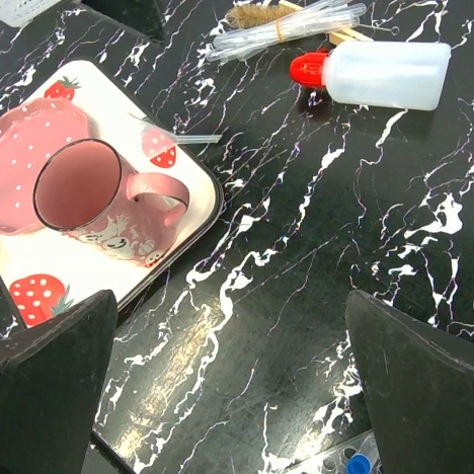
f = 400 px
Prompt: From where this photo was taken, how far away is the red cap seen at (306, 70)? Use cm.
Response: 40.5 centimeters

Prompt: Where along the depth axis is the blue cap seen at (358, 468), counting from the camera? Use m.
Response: 0.238 meters

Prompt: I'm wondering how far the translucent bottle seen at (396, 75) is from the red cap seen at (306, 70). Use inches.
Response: 3.5 inches

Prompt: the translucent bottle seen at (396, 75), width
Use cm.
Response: 5.7 centimeters

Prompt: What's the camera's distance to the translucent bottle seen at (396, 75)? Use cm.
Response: 36.3 centimeters

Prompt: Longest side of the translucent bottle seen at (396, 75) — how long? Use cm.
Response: 14.8 centimeters

